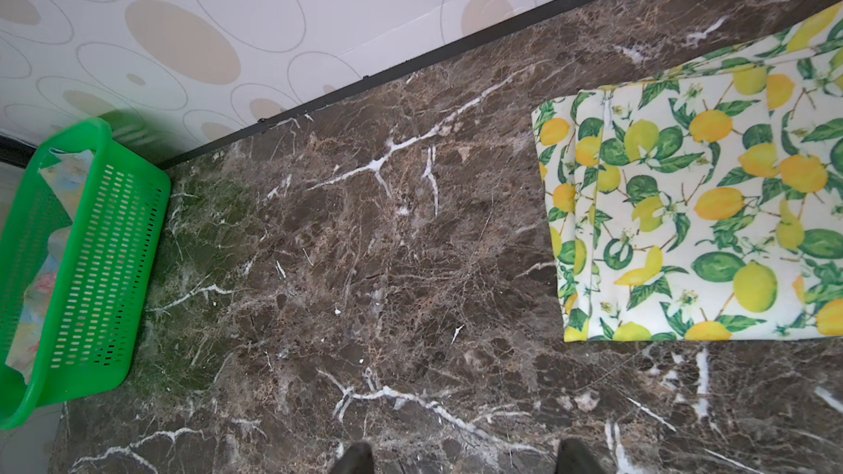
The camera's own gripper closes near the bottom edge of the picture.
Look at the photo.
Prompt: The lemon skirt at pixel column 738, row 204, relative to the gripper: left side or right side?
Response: Right

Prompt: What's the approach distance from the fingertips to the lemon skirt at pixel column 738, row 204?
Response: Approximately 13.1 cm

